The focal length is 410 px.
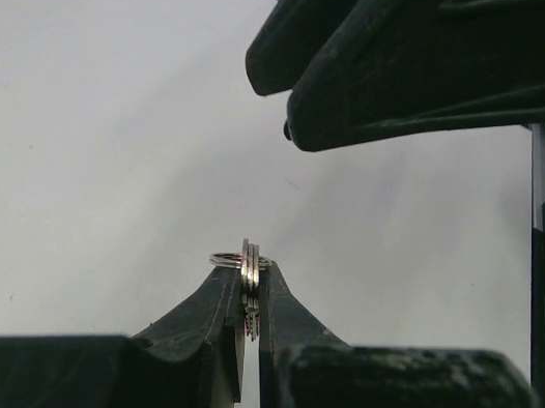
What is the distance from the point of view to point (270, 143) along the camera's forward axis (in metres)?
0.352

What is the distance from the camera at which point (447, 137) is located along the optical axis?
43.9 cm

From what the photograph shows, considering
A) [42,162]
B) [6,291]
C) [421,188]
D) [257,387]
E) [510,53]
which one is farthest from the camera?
[421,188]

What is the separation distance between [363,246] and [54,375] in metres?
0.287

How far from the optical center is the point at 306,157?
352mm

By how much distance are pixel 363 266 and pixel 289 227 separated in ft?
0.198

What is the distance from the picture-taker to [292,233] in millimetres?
294

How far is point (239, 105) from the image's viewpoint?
0.373 metres

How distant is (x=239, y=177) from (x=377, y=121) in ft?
0.760

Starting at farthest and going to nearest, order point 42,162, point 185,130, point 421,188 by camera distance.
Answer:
point 421,188
point 185,130
point 42,162

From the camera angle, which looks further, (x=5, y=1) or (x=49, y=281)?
(x=5, y=1)

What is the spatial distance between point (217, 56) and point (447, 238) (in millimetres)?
280

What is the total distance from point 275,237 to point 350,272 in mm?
59

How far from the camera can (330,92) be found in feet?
0.274

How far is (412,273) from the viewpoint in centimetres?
30.2

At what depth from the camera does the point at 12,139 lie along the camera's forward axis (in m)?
0.278

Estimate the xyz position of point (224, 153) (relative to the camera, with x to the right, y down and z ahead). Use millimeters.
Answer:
(-39, -40, 327)

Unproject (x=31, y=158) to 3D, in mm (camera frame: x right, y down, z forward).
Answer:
(-164, -31, 272)

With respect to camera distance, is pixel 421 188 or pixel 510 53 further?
pixel 421 188

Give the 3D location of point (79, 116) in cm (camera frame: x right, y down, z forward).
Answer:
(-14.8, -6.7, 30.9)

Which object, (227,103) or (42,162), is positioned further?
(227,103)

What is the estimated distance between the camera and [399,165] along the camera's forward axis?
1.258ft

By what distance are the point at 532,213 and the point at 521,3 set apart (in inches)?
14.95
